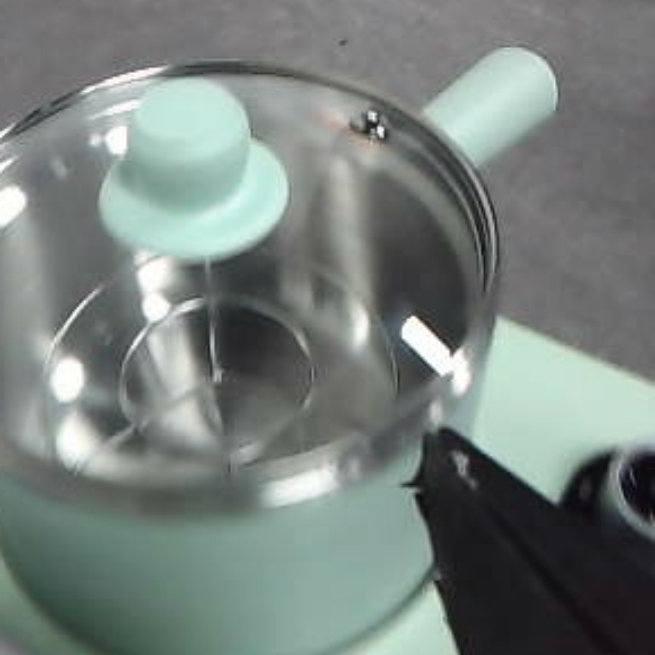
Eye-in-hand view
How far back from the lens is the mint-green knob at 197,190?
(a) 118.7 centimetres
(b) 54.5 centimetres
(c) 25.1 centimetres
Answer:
(c)
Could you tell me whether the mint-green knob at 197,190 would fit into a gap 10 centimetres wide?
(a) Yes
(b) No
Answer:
(a)
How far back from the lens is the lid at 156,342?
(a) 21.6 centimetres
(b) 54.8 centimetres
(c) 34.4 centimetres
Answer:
(c)
